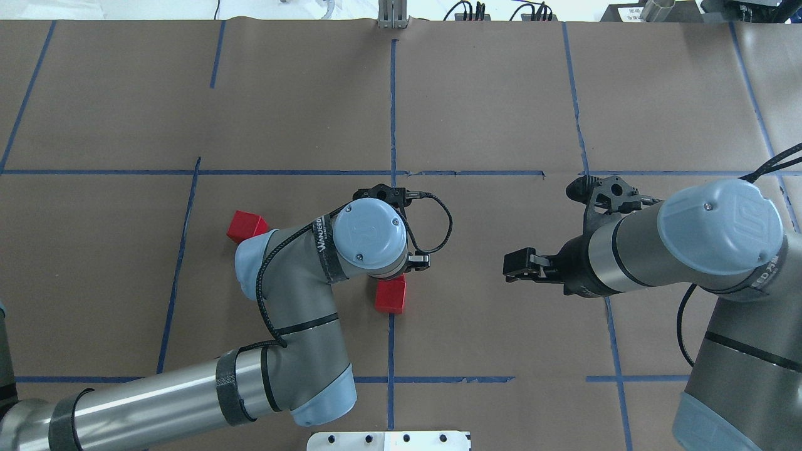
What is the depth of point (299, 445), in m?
0.716
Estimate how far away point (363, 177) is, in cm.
89.6
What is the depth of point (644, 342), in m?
0.787
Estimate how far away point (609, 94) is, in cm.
97.5
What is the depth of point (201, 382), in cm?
46.8
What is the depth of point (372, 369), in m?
0.763
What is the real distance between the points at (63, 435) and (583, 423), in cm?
71.8
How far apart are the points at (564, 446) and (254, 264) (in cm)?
58.7
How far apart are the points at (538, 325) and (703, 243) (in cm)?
48.4
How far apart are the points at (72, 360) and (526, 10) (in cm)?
127.2
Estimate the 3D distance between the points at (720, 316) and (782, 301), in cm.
4.9
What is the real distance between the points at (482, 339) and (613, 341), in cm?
23.5
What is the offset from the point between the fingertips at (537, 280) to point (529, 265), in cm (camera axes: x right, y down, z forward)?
-4.3, -3.2, -10.7
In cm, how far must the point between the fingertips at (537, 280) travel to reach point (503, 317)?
17.9
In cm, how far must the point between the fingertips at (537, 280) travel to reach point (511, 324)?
18.2
